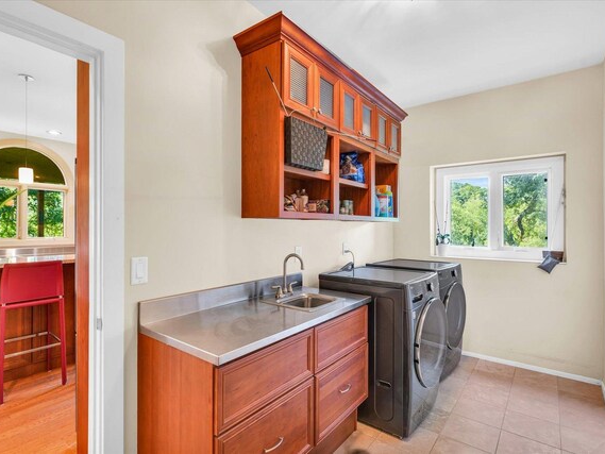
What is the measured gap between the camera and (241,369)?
1.22 m

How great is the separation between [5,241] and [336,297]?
5.30 meters

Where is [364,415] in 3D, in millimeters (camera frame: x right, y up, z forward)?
(395, -1214, 2183)

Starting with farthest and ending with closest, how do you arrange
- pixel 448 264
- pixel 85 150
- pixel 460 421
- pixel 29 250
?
pixel 29 250, pixel 448 264, pixel 460 421, pixel 85 150

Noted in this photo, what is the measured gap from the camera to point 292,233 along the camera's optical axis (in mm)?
2310

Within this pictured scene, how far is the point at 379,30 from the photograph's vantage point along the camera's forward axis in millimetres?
2218

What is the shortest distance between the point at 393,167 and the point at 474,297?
149 cm

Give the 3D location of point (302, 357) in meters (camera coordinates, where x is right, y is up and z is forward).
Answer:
(0.00, -0.60, 1.54)

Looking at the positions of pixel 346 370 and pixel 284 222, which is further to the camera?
pixel 284 222

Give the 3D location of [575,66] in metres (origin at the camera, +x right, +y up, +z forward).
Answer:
(2.16, 1.27, 2.74)

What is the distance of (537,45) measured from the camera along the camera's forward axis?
2.44 metres

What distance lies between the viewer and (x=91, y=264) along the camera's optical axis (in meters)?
1.38

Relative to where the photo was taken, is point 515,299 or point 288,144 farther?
point 515,299

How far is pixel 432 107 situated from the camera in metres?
3.48

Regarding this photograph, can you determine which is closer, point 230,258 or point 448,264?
point 230,258

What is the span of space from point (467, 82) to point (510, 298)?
1.97 metres

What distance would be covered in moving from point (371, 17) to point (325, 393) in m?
2.18

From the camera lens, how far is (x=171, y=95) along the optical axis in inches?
62.4

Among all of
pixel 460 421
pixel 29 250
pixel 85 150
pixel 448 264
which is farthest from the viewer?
pixel 29 250

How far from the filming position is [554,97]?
9.46 ft

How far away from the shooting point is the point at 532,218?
10.1 ft

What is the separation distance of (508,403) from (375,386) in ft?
3.67

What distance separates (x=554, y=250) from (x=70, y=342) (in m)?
4.33
